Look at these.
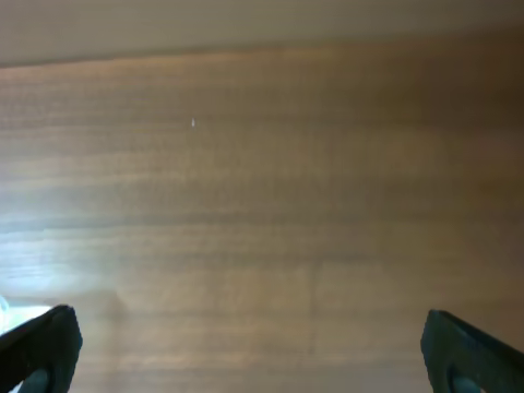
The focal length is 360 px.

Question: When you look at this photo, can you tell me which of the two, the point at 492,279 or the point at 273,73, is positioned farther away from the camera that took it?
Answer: The point at 273,73 is farther.

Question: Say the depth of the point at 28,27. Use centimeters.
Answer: Approximately 40.8 cm.

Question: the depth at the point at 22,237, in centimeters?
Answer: The camera is 40.0 cm from the point at 22,237.

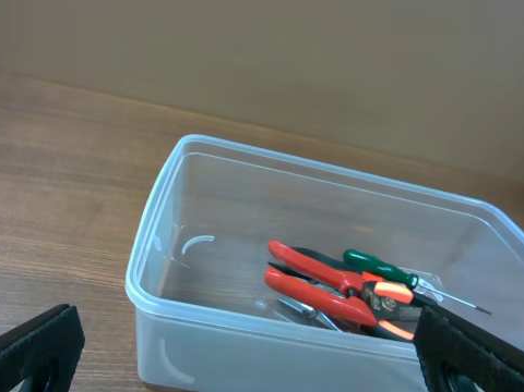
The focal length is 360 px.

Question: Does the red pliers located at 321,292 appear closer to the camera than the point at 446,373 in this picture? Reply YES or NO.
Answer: NO

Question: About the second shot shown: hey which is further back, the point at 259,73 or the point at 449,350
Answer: That would be the point at 259,73.

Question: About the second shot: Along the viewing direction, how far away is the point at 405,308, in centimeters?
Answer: It's about 32.4 cm away.

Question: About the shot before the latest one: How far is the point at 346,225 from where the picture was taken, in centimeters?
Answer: 40.4 cm.

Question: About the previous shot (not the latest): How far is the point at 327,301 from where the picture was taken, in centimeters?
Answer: I'd say 38.1 cm.

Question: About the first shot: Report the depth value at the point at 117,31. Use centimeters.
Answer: Estimated at 43.1 cm.

